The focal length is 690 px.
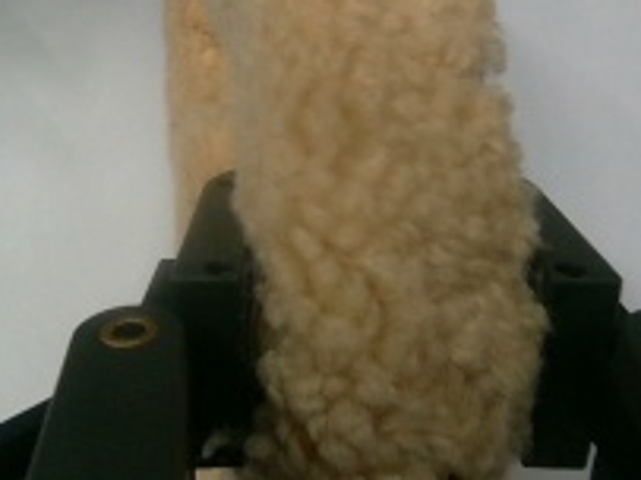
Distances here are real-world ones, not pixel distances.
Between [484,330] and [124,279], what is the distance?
0.473ft

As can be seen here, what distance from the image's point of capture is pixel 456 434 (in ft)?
0.244

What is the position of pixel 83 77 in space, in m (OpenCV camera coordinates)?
(-0.084, -0.057, 0.236)

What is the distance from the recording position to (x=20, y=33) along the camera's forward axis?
0.248 m

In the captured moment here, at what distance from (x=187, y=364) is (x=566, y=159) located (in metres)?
0.170

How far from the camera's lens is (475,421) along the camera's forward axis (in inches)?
2.94

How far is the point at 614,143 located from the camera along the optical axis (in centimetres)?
21.3

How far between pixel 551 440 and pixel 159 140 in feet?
0.558

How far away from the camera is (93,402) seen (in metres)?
0.062

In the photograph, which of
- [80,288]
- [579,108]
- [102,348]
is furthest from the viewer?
[579,108]

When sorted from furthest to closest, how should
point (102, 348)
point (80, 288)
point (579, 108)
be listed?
point (579, 108), point (80, 288), point (102, 348)

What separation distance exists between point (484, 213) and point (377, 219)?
0.042 feet

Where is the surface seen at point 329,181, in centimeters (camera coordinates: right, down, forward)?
(0.1, -0.7, 7.8)

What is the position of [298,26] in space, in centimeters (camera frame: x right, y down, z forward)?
(-0.3, -2.5, 7.8)

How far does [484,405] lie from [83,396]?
4.1cm

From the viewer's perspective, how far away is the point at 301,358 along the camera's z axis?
0.075 m

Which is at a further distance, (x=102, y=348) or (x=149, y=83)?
(x=149, y=83)

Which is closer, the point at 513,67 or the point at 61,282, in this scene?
the point at 61,282

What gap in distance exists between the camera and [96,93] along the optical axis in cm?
23.2

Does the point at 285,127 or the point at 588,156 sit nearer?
the point at 285,127

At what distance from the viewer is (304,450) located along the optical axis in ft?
0.247

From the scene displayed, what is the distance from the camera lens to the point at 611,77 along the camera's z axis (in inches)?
8.85
